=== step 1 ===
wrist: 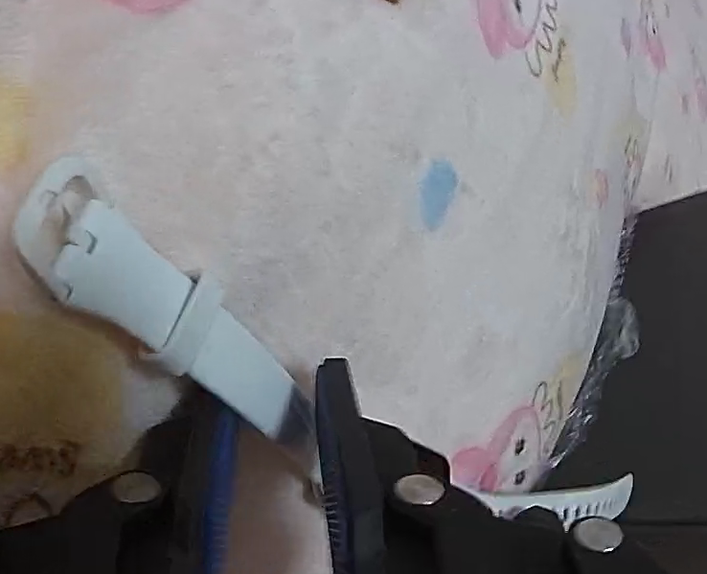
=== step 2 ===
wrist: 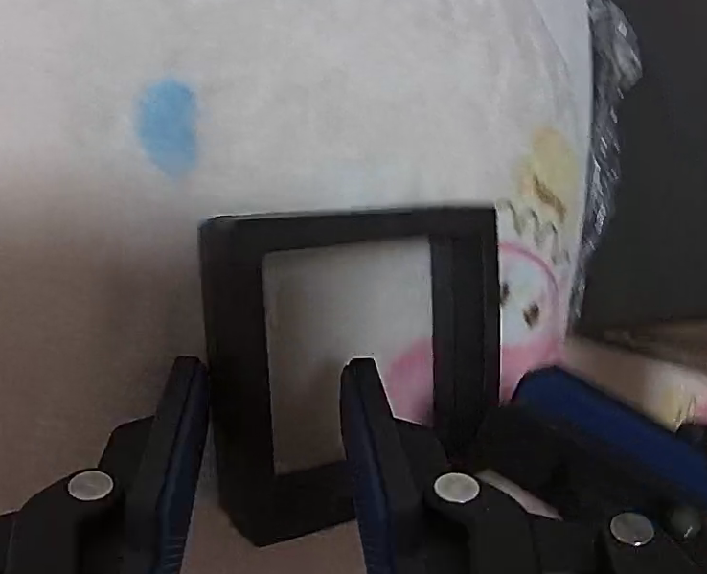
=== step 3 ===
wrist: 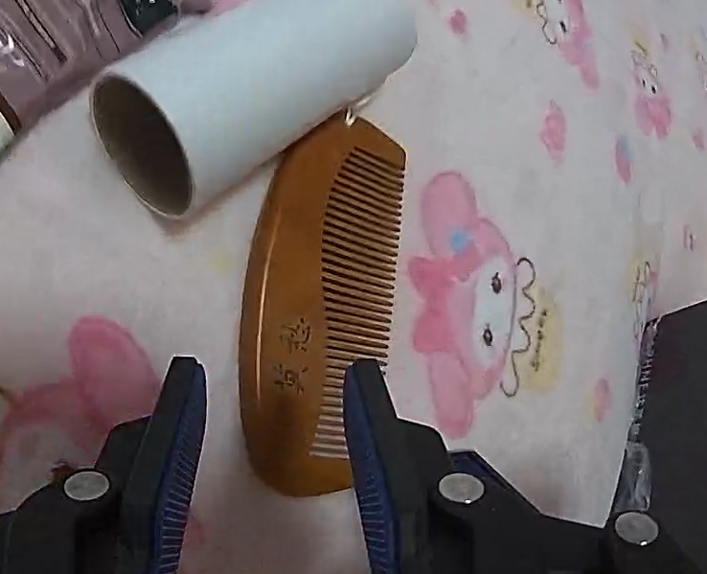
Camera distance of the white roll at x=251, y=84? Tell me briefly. Close to 133mm.
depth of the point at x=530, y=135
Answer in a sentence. It's 256mm away.
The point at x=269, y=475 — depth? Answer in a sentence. It's 159mm away.
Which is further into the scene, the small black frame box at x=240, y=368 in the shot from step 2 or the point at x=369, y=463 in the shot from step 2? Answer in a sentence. The small black frame box at x=240, y=368 in the shot from step 2, it's more distant.
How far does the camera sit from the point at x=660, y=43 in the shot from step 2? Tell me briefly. 187mm.
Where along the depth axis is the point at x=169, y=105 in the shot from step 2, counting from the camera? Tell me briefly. Around 110mm.
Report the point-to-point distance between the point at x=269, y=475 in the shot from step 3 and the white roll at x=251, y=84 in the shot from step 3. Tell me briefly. Close to 105mm.
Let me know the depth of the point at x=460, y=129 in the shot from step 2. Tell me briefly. Depth: 154mm.
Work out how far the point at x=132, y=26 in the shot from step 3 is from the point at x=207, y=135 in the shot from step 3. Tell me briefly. Around 49mm, point to point.
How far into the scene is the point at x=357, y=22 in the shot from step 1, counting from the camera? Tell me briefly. Estimated at 136mm.
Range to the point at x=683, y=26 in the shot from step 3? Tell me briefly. 499mm.
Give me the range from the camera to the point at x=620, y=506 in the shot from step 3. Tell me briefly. Depth: 306mm.
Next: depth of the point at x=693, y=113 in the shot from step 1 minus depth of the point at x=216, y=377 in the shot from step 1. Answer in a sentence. It's 399mm farther away.
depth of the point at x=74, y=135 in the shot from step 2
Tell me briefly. Around 100mm.
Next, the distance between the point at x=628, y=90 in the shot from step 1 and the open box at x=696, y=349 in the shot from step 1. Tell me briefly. Somewhere around 169mm.
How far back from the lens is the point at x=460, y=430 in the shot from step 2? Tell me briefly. About 144mm.
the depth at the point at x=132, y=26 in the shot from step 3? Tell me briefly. Roughly 141mm from the viewpoint.
